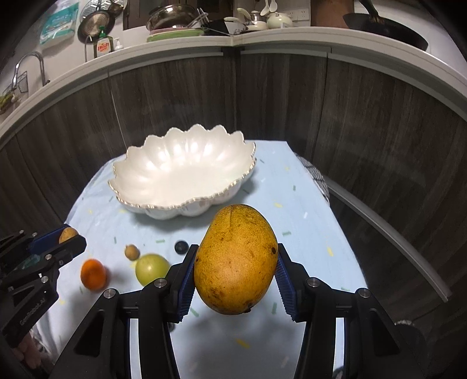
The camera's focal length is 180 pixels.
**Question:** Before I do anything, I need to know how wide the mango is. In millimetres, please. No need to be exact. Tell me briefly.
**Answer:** 46 mm

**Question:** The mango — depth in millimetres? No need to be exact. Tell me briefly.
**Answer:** That's 87 mm.

